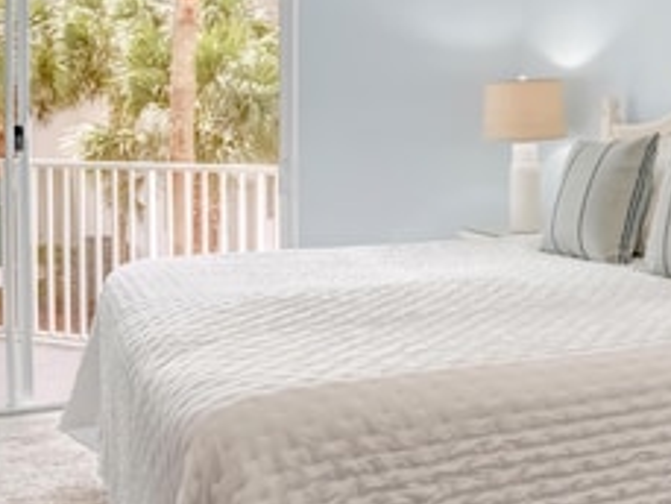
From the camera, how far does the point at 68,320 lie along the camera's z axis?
16.9ft

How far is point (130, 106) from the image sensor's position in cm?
501

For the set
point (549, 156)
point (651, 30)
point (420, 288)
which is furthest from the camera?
point (549, 156)

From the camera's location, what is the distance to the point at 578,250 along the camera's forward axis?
325 centimetres

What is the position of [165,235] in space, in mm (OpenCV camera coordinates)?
(-829, -98, 5220)

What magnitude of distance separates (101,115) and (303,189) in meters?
1.14

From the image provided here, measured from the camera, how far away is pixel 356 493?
1709mm

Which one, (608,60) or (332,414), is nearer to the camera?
(332,414)

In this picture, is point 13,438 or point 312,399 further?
point 13,438

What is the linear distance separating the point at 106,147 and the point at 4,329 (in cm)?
110

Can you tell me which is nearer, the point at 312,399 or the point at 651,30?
the point at 312,399

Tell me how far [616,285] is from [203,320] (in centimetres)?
112

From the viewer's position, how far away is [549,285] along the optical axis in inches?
108

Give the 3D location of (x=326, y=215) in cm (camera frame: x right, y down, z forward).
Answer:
(-3, -17, 452)

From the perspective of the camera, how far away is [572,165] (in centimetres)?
341

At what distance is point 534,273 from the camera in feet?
9.67

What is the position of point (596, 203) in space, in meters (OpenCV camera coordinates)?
(0.85, -0.16, 3.20)

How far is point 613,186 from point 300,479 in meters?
1.87

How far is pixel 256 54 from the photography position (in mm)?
4731

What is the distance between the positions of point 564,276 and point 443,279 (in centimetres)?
35

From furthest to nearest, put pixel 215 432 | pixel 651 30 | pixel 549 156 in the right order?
pixel 549 156 > pixel 651 30 > pixel 215 432

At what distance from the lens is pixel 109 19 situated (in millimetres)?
4726

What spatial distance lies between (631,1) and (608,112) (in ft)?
1.54
